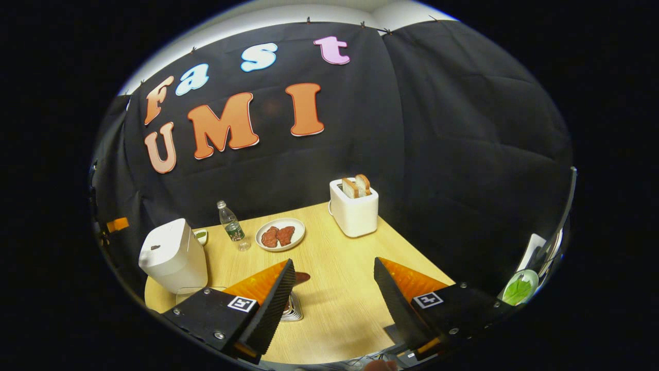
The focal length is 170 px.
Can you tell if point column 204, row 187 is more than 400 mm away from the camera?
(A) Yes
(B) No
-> (A) Yes
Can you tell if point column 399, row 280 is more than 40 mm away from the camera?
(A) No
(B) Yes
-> (B) Yes
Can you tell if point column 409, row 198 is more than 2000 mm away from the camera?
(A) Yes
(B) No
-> (B) No
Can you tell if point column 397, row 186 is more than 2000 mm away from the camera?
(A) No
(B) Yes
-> (A) No
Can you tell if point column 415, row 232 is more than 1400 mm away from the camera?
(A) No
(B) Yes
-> (A) No
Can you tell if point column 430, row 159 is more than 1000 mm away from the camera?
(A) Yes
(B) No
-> (B) No
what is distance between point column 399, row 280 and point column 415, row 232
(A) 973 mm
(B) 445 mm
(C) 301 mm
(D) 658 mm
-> (A) 973 mm
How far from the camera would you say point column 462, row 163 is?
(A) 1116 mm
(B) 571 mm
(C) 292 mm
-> (B) 571 mm
